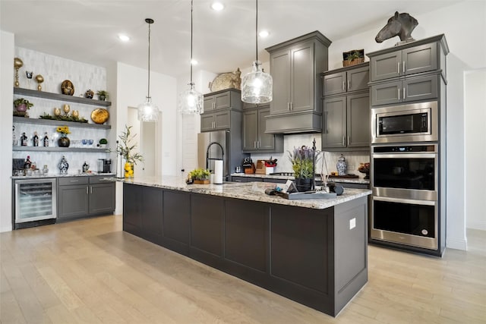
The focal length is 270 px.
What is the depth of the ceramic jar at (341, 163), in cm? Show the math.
Edges: (341, 154), (341, 175)
True size ≈ 35.7 cm
Apparent size = 175 - 154 = 21 px
Distance from the camera = focal length × true size / apparent size = 270 × 35.7 / 21 = 459.0 cm
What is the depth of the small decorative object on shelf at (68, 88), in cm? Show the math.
Edges: (67, 79), (67, 95)
True size ≈ 32.4 cm
Apparent size = 95 - 79 = 16 px
Distance from the camera = focal length × true size / apparent size = 270 × 32.4 / 16 = 546.8 cm
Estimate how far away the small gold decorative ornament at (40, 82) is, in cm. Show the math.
Edges: (38, 74), (41, 90)
True size ≈ 31.3 cm
Apparent size = √((41 - 38)² + (90 - 74)²) = 16 px
Distance from the camera = focal length × true size / apparent size = 270 × 31.3 / 16 = 528.2 cm
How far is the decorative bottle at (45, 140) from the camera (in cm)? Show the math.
Edges: (45, 132), (45, 147)
True size ≈ 29.0 cm
Apparent size = 147 - 132 = 15 px
Distance from the camera = focal length × true size / apparent size = 270 × 29.0 / 15 = 522.0 cm
